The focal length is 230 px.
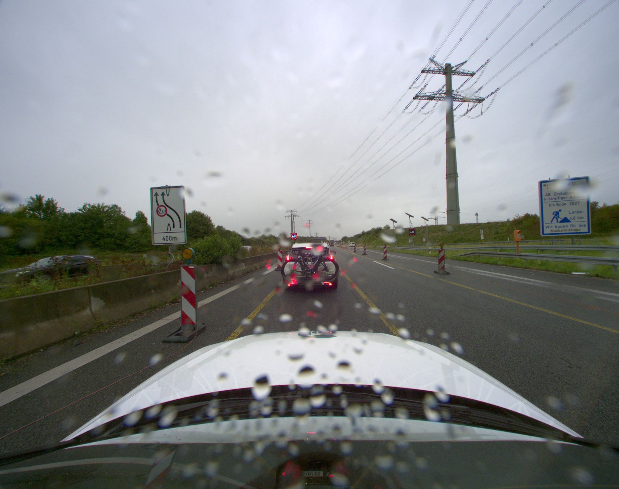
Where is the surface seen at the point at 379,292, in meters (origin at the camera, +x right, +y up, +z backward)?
(1.97, -1.46, -6.93)

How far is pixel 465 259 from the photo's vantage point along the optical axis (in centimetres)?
1787

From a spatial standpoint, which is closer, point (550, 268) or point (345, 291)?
point (345, 291)

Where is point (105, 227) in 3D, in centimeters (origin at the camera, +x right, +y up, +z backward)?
(-4350, 329, -4845)

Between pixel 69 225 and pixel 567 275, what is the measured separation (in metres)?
67.1

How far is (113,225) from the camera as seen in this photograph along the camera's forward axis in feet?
168

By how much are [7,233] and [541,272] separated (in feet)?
226

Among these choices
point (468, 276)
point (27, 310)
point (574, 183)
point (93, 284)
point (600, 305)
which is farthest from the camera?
point (574, 183)

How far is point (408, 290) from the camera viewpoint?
732 cm

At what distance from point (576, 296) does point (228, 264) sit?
11561 millimetres

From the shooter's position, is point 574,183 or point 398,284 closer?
point 398,284

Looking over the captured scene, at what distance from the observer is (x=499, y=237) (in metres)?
50.5

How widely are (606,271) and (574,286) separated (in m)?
4.27

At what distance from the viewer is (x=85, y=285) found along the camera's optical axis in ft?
14.7

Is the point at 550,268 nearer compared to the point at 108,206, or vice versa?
the point at 550,268

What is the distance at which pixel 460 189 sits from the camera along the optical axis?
7569 centimetres

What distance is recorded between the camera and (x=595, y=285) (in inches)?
290

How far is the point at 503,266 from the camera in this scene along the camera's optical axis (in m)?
13.3

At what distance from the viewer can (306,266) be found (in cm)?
687

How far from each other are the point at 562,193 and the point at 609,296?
53.8 feet

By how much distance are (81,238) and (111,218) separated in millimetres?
8663

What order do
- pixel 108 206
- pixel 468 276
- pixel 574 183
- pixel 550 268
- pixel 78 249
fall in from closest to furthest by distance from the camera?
1. pixel 468 276
2. pixel 550 268
3. pixel 574 183
4. pixel 78 249
5. pixel 108 206

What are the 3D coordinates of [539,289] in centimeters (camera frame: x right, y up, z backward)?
(680, -139, -699)
